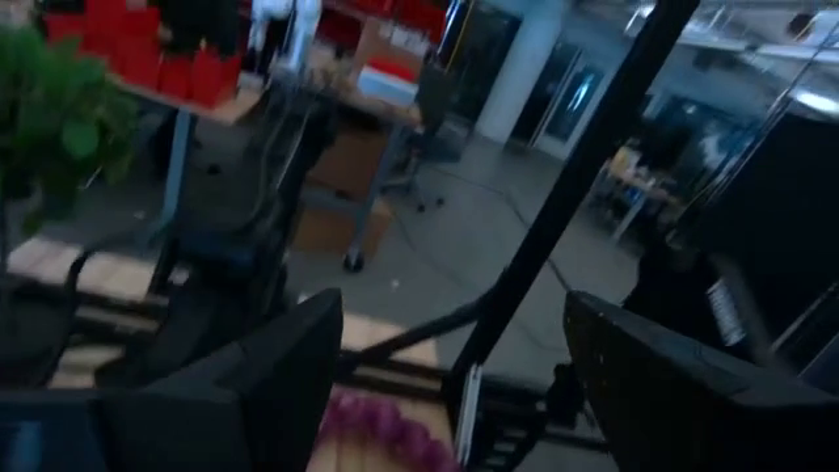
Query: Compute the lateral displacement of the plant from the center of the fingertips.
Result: Roughly 32.1 cm to the left.
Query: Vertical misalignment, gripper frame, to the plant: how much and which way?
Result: You need 3.2 cm up.
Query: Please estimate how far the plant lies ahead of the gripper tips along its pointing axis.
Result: I'd say 28.5 cm.
